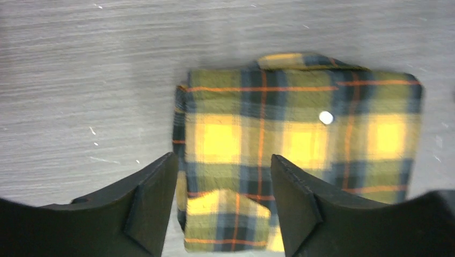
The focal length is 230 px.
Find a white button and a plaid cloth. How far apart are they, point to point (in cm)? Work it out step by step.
White button: at (326, 117), depth ~ 25.5 cm
Plaid cloth: at (248, 110), depth ~ 24.9 cm
Offset across the image ~ 8.7 cm
Depth offset = 25.5 - 24.9 = 0.6 cm
Distance = sqrt(offset across the image**2 + depth offset**2) = sqrt(8.7**2 + 0.6**2) = 8.7 cm
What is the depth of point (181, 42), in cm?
27.3
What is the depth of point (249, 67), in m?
0.29
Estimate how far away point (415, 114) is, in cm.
27.2
